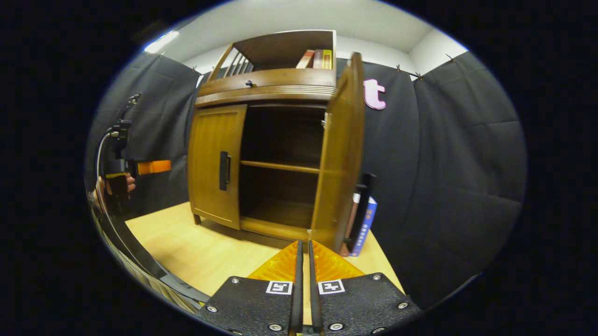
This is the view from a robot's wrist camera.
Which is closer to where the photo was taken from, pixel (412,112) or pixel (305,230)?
pixel (305,230)
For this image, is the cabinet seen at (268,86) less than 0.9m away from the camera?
Yes
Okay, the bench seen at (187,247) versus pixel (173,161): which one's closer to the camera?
bench seen at (187,247)
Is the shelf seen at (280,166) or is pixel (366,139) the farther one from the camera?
pixel (366,139)
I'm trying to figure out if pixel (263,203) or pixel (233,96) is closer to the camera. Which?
pixel (233,96)
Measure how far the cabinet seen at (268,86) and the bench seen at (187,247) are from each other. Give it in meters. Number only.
0.782
